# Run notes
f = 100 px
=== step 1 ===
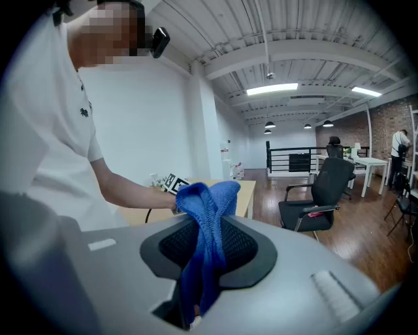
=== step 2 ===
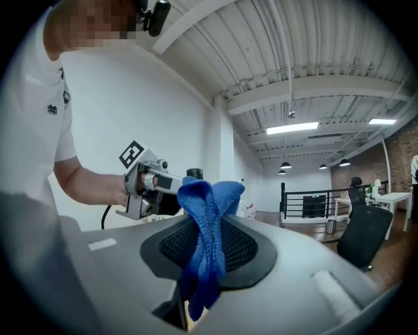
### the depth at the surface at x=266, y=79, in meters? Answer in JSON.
{"estimate_m": 1.28}

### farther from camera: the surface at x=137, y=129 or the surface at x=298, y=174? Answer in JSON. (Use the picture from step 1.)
{"estimate": "surface at x=298, y=174"}

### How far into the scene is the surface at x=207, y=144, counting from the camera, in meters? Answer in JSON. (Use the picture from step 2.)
{"estimate_m": 1.63}

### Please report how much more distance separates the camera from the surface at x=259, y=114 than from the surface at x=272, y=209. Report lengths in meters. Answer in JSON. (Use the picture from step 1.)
{"estimate_m": 2.82}

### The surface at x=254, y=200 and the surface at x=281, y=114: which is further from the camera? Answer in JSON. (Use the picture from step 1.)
{"estimate": "surface at x=281, y=114"}

